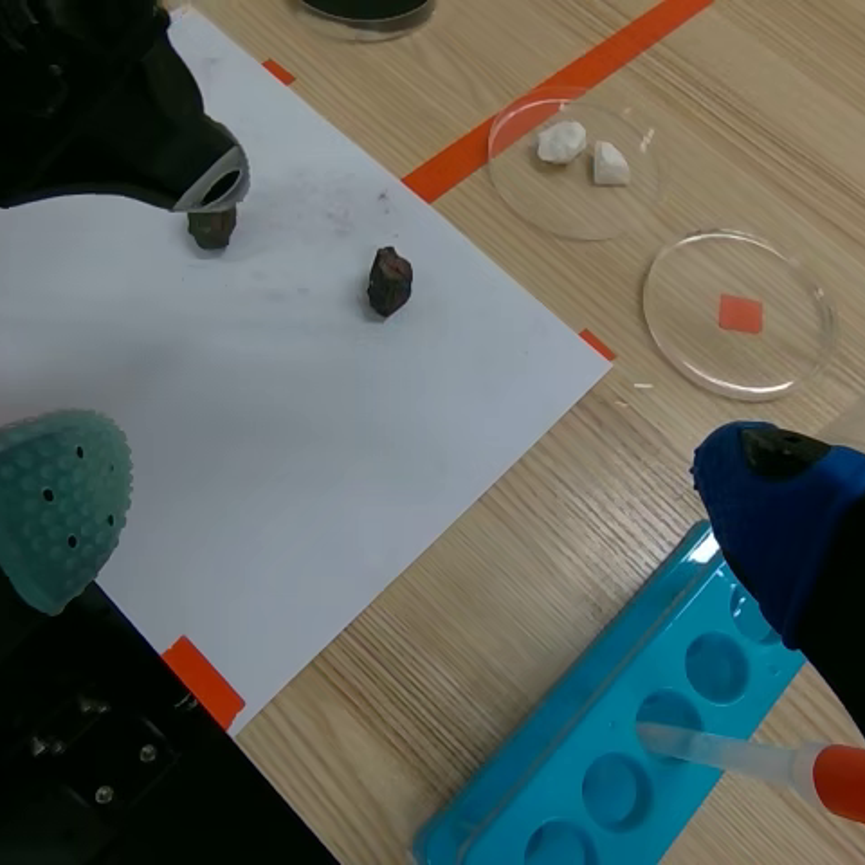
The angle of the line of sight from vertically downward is 22°.
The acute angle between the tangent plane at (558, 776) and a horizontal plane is 4°.
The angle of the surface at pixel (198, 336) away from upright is 89°.
